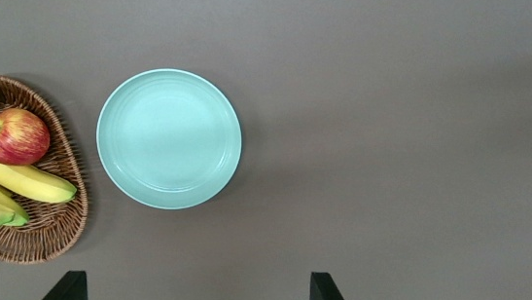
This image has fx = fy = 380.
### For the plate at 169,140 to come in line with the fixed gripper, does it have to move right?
yes

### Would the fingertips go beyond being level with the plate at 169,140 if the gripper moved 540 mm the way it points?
yes

